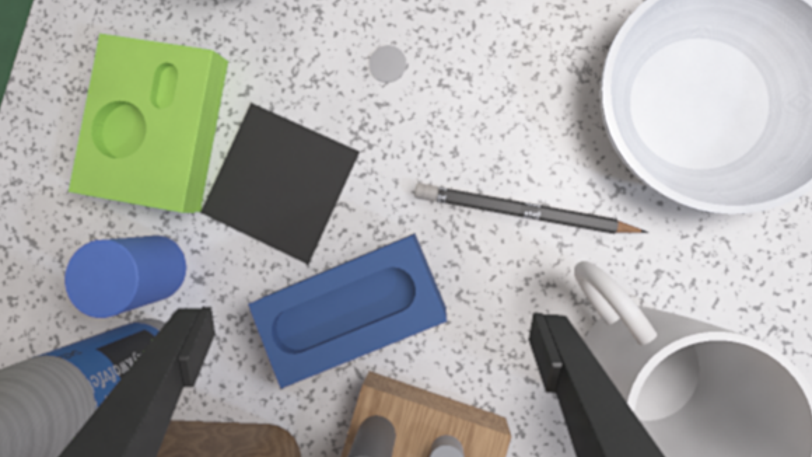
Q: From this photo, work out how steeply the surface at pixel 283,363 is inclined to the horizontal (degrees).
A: 0
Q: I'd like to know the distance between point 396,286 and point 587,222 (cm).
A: 12.7
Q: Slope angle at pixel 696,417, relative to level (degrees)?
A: 86
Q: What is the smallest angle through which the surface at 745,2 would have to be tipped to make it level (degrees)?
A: 62
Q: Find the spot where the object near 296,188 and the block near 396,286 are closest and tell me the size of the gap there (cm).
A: 0.7
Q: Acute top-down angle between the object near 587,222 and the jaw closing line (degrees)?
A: 9
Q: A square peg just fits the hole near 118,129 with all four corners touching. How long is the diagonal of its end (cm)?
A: 3.8
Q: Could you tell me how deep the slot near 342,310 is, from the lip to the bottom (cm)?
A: 1.1
